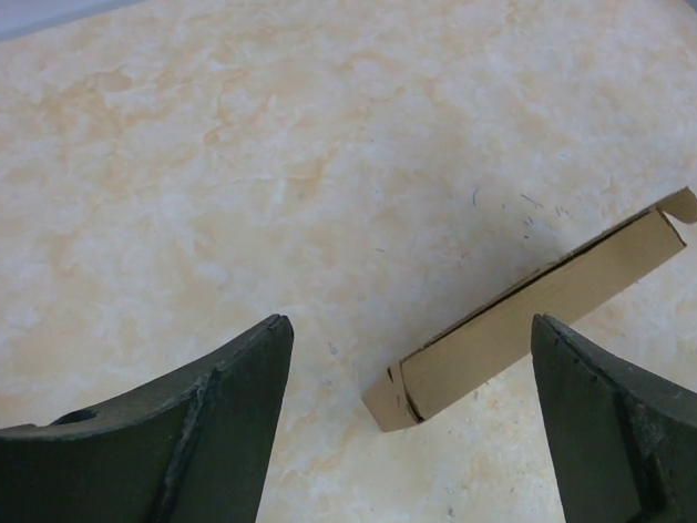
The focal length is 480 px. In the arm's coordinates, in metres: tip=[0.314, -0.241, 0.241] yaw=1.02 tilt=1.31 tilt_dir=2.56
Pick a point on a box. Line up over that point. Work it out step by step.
Box: pixel (482, 344)
Spot straight below the gripper: (373, 420)
Gap right in the picture ≈ 0.049 m
Gap up in the picture ≈ 0.022 m
Picture right, in the arm's axes = (cos(yaw), sin(yaw)) = (cos(1.02), sin(1.02)) = (0.523, 0.852)
Picture up, in the arm's axes = (-sin(yaw), cos(yaw)) = (-0.852, 0.523)
Move = gap right × picture right + gap up × picture up = 0.049 × (0.523, 0.852) + 0.022 × (-0.852, 0.523) = (0.007, 0.053) m
Goal = tip + move = (0.314, -0.241) + (0.007, 0.053) = (0.321, -0.188) m
Length of the move = √(0.007² + 0.053²) = 0.053 m
Lined up before moving (within 0.02 m)? 0.053 ≥ 0.02, so no
